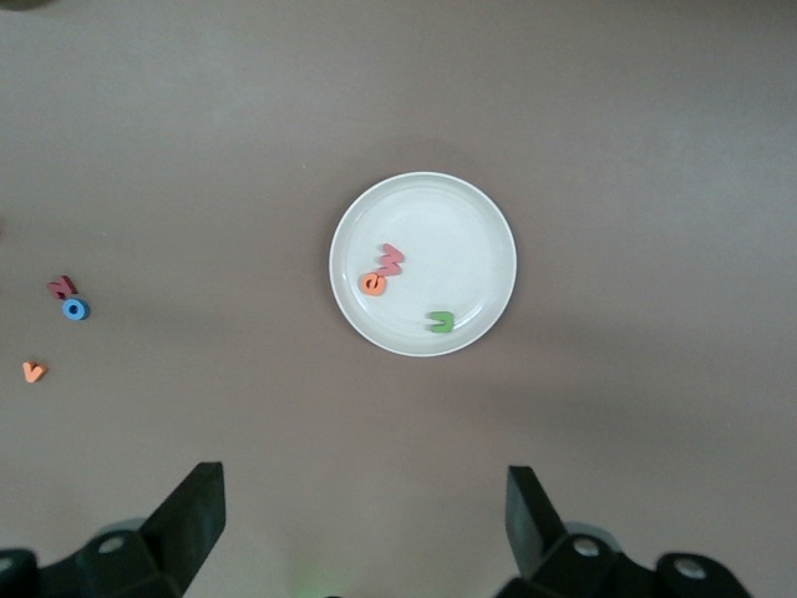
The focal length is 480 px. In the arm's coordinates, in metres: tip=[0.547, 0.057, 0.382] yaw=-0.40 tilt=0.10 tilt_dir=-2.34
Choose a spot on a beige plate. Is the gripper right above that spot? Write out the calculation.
Beige plate: at (463, 236)
Going straight down, the gripper lands at: (400, 283)
Error right in the image: about 0.068 m
Error up in the image: about 0.052 m
Image right, in the arm's axes = (cos(yaw), sin(yaw)) = (cos(-0.40), sin(-0.40)) = (0.921, -0.389)
Image up, in the arm's axes = (-sin(yaw), cos(yaw)) = (0.389, 0.921)
Move = error right * image right + error up * image up = 0.068 * (0.921, -0.389) + 0.052 * (0.389, 0.921) = (0.083, 0.021) m
New position = tip + move = (0.547, 0.057) + (0.083, 0.021) = (0.630, 0.078) m
Distance to move = sqrt(0.083^2 + 0.021^2) = 0.086 m
Lined up (within 0.02 m)? 0.086 >= 0.02, so no
